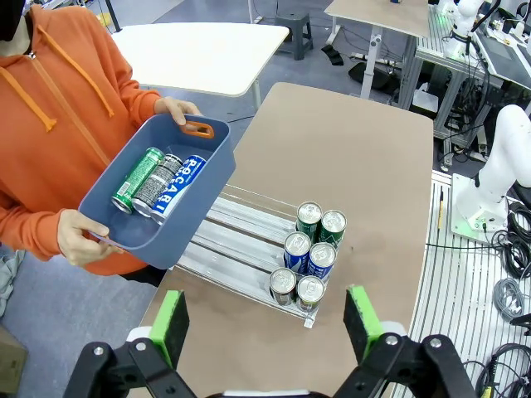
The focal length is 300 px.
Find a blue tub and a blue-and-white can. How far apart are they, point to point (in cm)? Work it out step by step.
Blue tub: at (159, 245), depth ~ 44.0 cm
Blue-and-white can: at (297, 244), depth ~ 57.0 cm
Difference in the image plane ~ 22.6 cm
Depth difference = 57.0 - 44.0 = 13.0 cm
Straight-line distance = sqrt(difference in the image plane**2 + depth difference**2) = sqrt(22.6**2 + 13.0**2) = 26.1 cm
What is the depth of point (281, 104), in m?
0.997
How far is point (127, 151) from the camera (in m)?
0.535
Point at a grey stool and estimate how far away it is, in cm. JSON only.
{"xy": [294, 45], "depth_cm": 259.4}
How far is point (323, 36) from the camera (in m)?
2.942
